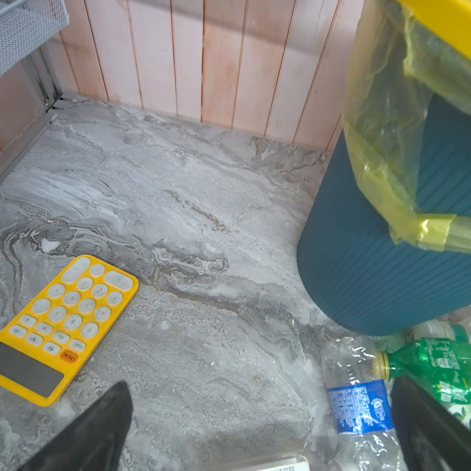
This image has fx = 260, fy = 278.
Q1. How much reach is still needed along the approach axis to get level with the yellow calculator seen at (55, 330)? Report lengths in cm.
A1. approximately 14.8 cm

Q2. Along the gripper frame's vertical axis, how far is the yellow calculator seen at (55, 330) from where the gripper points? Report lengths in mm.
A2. 111 mm down

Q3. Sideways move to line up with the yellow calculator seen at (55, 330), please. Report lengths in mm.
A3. 211 mm left

